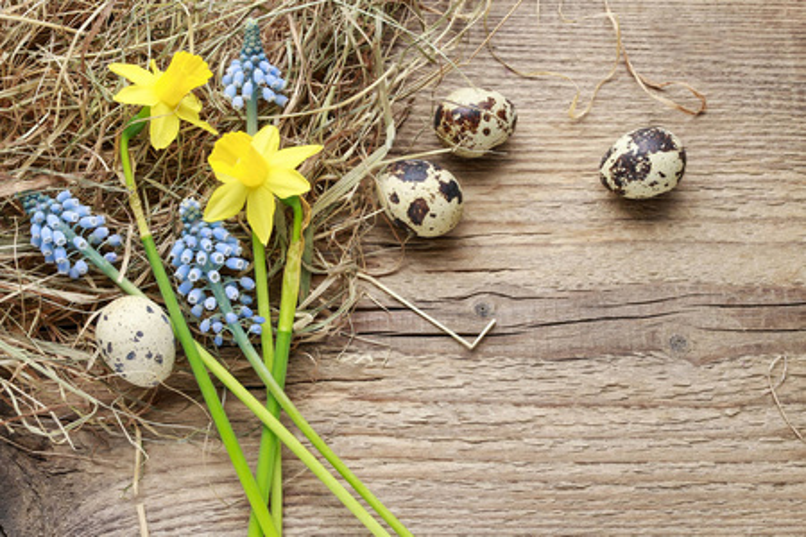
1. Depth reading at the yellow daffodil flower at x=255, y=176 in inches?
roughly 16.8 inches
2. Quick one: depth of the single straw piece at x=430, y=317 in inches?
roughly 18.5 inches
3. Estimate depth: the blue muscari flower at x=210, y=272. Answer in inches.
roughly 17.0 inches
